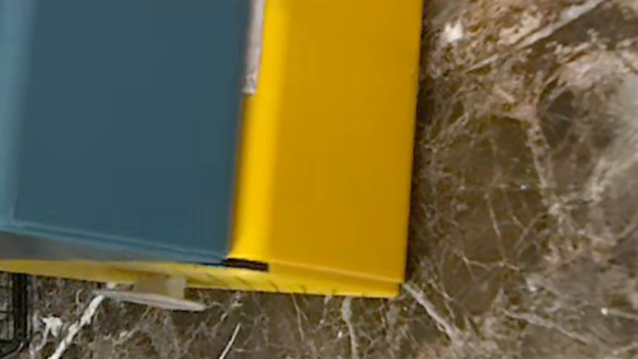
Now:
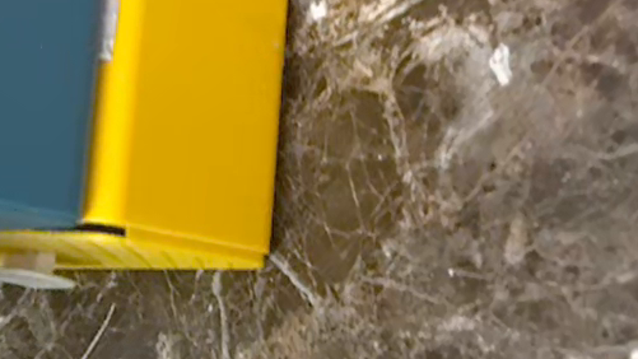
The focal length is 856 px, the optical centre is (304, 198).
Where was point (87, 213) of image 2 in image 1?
[233, 249]
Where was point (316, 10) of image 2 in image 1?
[451, 32]
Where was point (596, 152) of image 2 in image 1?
out of view
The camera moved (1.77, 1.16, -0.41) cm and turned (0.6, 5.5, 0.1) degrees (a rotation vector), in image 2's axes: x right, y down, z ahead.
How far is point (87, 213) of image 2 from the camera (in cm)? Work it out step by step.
In image 1: (233, 249)
Lens distortion: small
Without the rotation = (233, 249) rotated by (-0.6, -5.5, -0.1) degrees = (149, 259)
Parallax in x = 149 - 87 = 62 px
Pixels from centre = 149 - 304 = -155 px
Depth = (focal length × move right - pixels from centre × move ahead) / parallax = (856 × 1.77 - (-155) × (-0.41)) / 62 = (1515.12 - 63.55) / 62 = 1451.57 / 62 = 23.4 cm
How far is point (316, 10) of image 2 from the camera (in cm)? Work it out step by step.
In image 1: (451, 32)
Lens distortion: small, but non-square pixels can throw off triangulation
Estimated depth ≈ 29.8 cm
